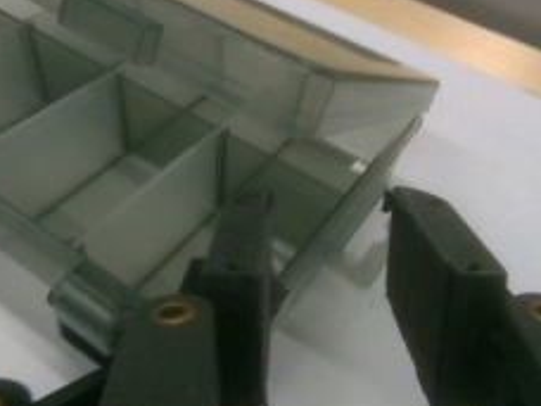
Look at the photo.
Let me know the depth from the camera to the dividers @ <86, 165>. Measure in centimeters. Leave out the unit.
19.9
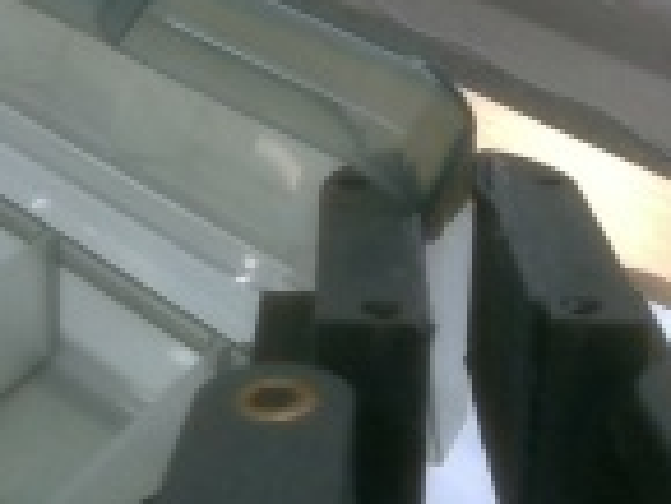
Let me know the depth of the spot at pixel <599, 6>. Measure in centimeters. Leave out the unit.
191.0
